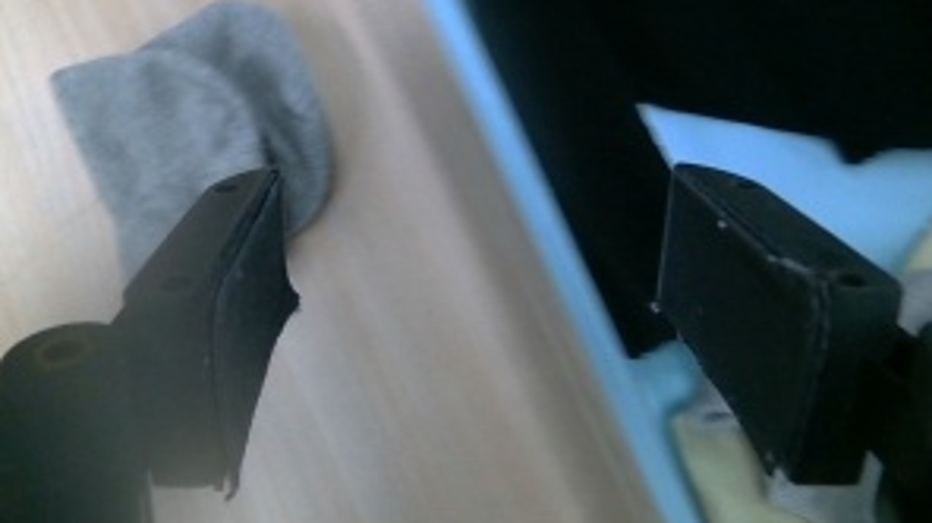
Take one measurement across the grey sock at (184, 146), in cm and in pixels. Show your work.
Actual size ≈ 7.3 cm
Opposite edges: (94, 182), (314, 95)
Size in the image = √((314 - 94)² + (182 - 95)²) = 237 px
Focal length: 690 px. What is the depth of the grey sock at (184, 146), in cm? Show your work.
Depth = focal length · actual size / size in the image = 690 · 7.3 / 237 = 21.3 cm
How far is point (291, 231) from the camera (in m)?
0.223
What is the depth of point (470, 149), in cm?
22.0
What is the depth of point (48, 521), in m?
0.048
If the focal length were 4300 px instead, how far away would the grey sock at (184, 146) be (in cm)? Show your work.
Depth = focal length · actual size / size in the image = 4300 · 7.3 / 237 = 132.4 cm
